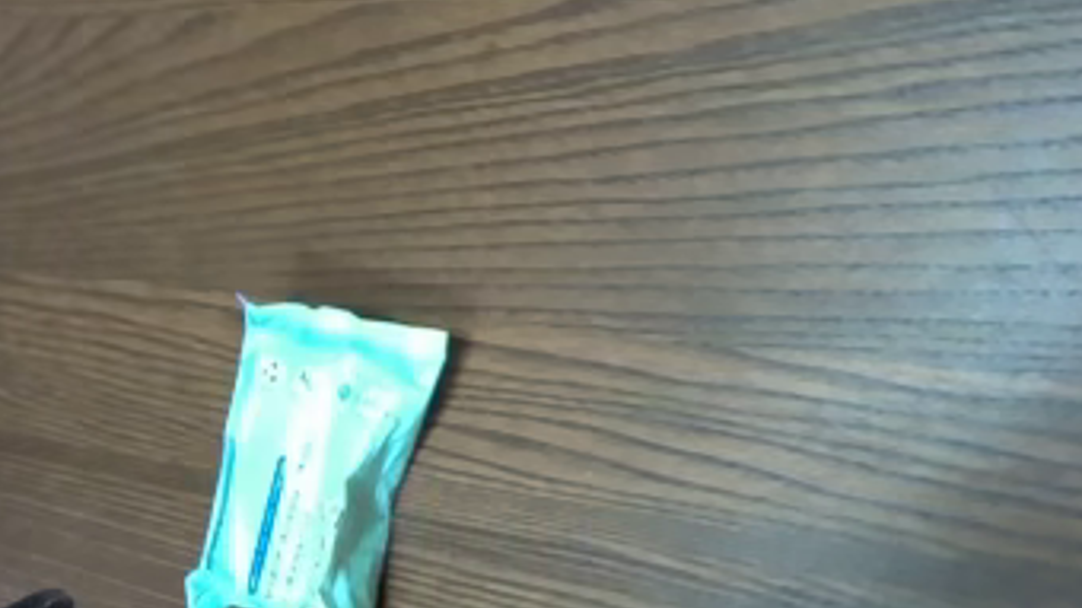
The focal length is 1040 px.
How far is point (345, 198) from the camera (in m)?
0.404
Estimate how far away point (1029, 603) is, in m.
0.292
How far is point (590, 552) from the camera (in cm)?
34.8
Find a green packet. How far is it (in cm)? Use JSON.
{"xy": [342, 374], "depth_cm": 36.8}
